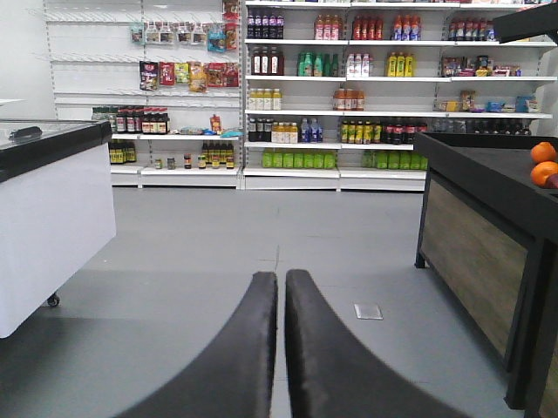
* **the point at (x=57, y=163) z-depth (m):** 1.43
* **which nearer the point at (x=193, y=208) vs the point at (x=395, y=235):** point at (x=395, y=235)
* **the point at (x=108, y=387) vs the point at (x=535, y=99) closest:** point at (x=108, y=387)
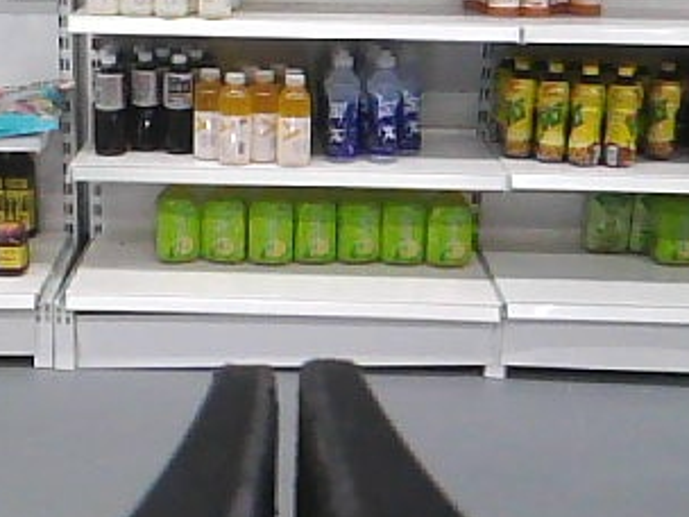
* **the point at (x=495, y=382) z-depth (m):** 2.34
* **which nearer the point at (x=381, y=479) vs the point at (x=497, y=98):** point at (x=381, y=479)
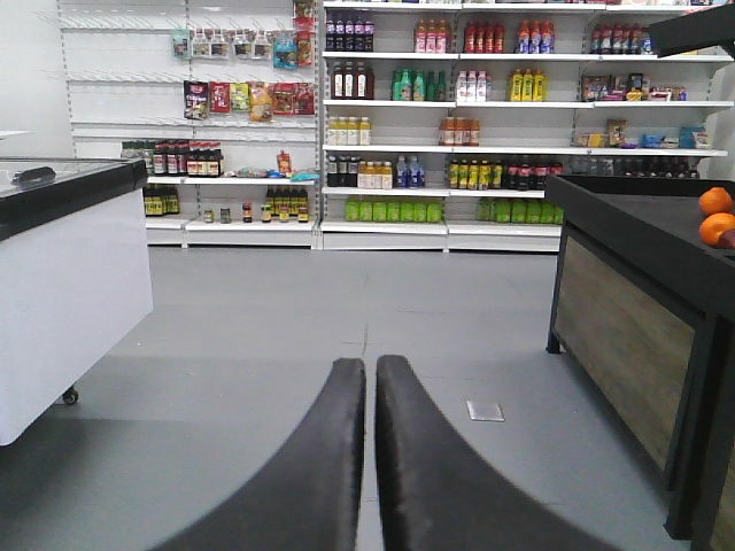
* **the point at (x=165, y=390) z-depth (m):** 2.07
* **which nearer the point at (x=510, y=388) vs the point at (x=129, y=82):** point at (x=510, y=388)
